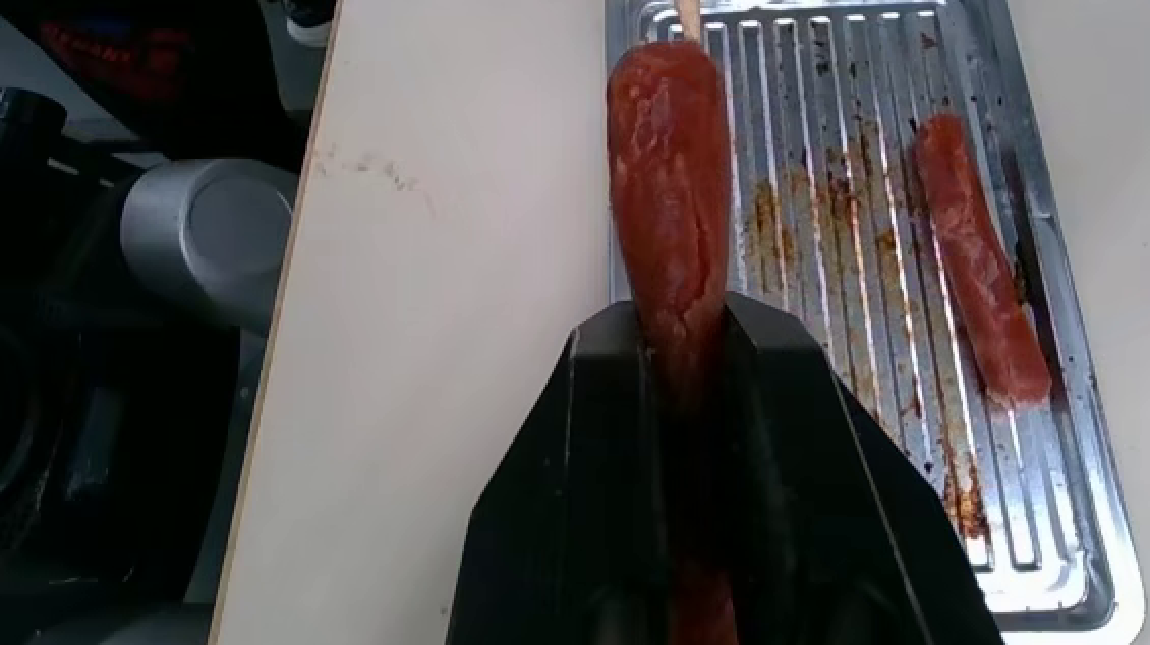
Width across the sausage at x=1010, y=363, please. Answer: 0.7 in
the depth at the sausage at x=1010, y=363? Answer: 9.4 in
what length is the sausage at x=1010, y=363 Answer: 3.6 in
